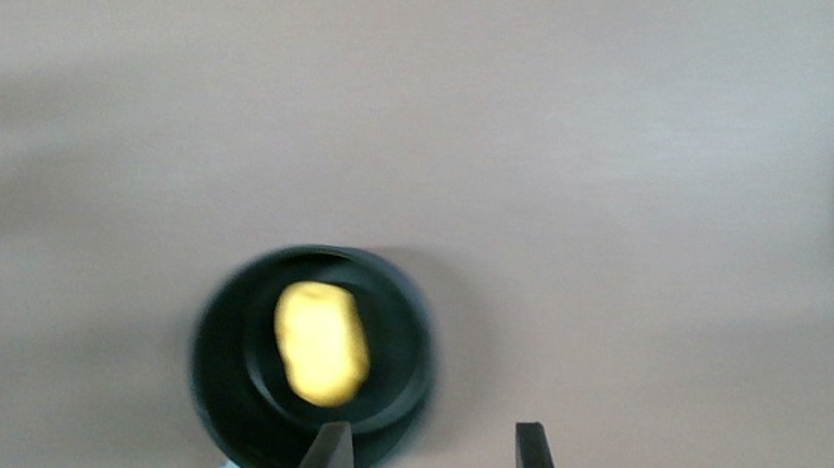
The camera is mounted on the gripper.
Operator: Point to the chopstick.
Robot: can't see any chopstick
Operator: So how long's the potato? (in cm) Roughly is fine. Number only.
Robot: 10
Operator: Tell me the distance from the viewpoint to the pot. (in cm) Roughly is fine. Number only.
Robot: 42
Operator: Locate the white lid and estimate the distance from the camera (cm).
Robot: no white lid visible
